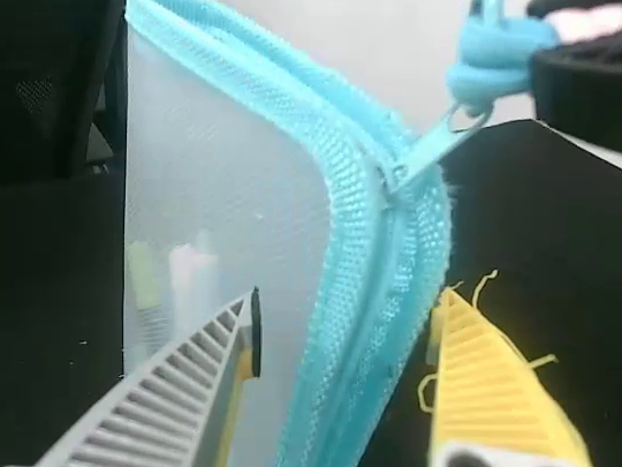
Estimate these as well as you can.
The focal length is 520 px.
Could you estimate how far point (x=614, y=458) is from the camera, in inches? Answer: Looks like 12.8 inches.
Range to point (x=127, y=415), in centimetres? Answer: Depth: 9.1 centimetres.
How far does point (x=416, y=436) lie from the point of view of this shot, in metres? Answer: 0.320 metres, roughly.
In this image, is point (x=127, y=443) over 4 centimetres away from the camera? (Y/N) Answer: Y.
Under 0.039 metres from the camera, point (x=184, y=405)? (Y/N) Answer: N.
